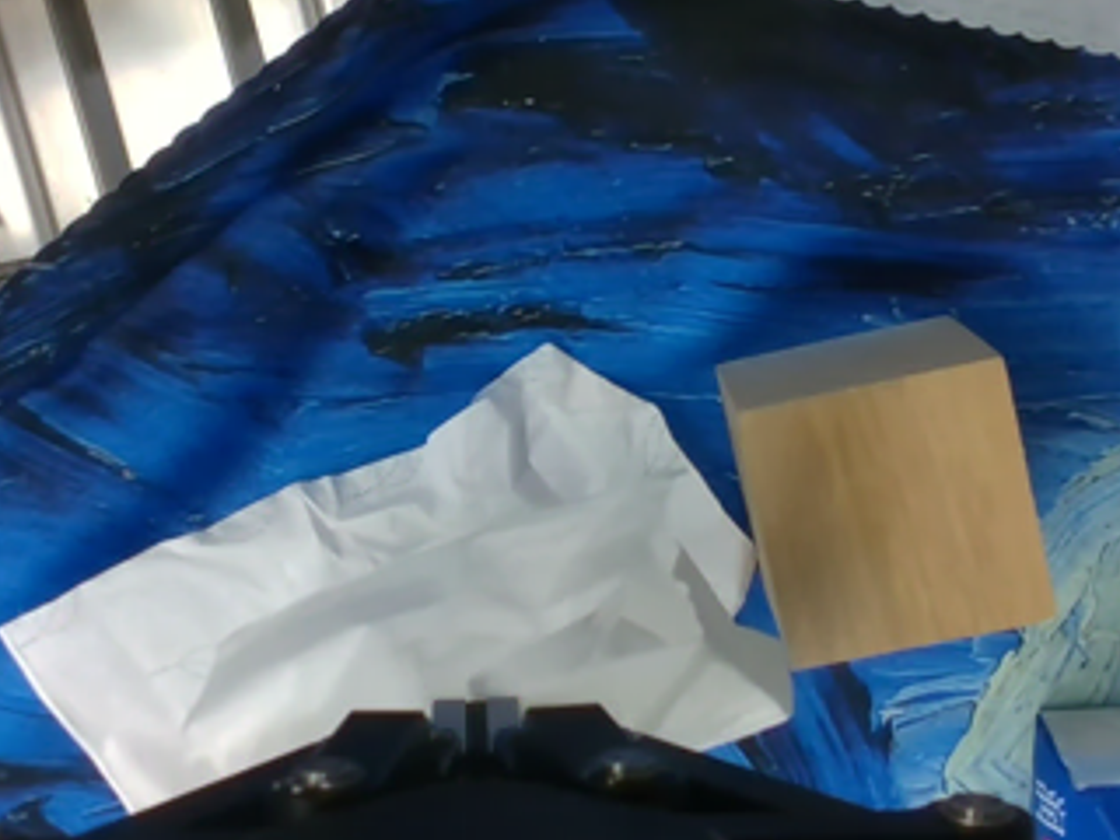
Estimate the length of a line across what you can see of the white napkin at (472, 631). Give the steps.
Actual size ~ 17.3 cm
Endpoints: (129, 808), (715, 507)
Apparent size = sqrt((715 - 129)**2 + (808 - 507)**2) = 659 px
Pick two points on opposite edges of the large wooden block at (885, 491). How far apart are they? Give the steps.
Actual size ~ 5.9 cm
Endpoints: (753, 520), (1023, 462)
Apparent size = sqrt((1023 - 753)**2 + (520 - 462)**2) = 276 px
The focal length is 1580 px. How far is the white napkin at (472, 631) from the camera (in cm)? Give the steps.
Distance from the camera = focal length * actual size / apparent size = 1580 * 17.3 / 659 = 41.5 cm
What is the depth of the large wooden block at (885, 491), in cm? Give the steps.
Distance from the camera = focal length * actual size / apparent size = 1580 * 5.9 / 276 = 33.8 cm
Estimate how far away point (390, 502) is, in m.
0.40
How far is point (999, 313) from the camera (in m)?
0.39
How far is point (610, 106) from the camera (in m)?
0.39
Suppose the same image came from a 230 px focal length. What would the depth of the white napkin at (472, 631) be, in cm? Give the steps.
Distance from the camera = focal length * actual size / apparent size = 230 * 17.3 / 659 = 6.0 cm
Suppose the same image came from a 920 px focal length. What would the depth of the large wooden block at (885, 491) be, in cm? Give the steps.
Distance from the camera = focal length * actual size / apparent size = 920 * 5.9 / 276 = 19.7 cm
